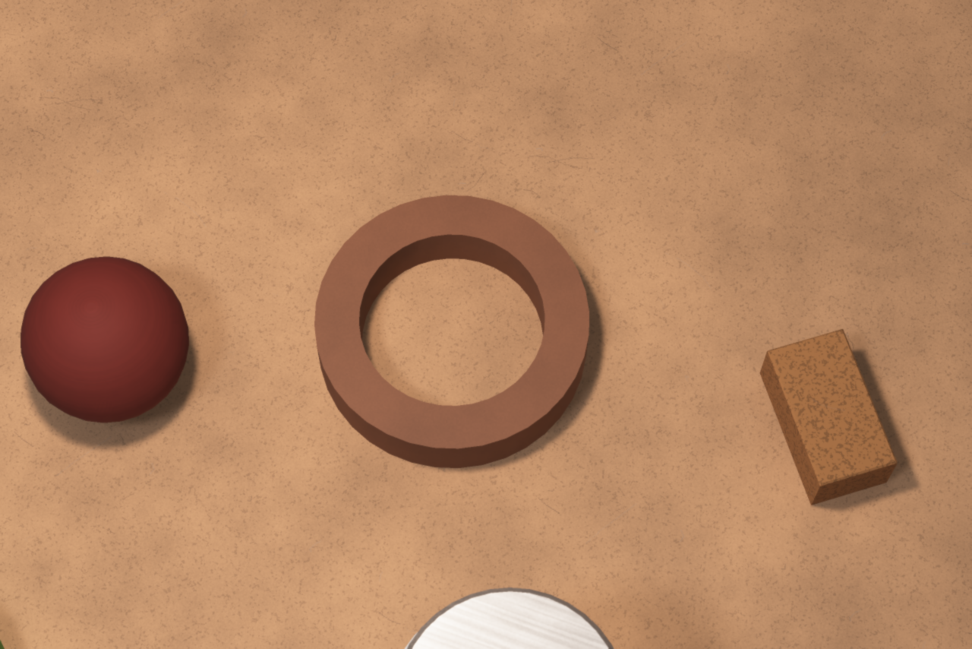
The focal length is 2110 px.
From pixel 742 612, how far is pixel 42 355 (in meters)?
0.294

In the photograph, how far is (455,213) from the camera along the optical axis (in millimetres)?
880

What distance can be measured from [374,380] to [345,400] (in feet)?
0.047

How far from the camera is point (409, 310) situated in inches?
35.00

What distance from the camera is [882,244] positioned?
902mm

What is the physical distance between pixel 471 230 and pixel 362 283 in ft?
0.166

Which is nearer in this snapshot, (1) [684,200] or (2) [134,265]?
(2) [134,265]

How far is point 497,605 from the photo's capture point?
71.1cm

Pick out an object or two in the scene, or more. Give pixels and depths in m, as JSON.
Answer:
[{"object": "box", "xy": [827, 416], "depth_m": 0.844}]

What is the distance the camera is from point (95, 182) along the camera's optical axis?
0.912m

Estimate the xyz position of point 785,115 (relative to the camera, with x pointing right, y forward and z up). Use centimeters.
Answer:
(13.2, 92.6, 9.1)

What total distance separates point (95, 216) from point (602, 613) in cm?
27.6

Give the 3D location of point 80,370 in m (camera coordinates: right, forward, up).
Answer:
(-0.157, 0.816, -0.018)

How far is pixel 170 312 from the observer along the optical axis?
833 mm

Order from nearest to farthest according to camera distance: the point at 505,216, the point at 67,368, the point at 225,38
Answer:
the point at 67,368 < the point at 505,216 < the point at 225,38

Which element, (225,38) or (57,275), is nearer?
(57,275)

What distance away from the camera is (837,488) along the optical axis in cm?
84.4

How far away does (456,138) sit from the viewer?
36.25 inches
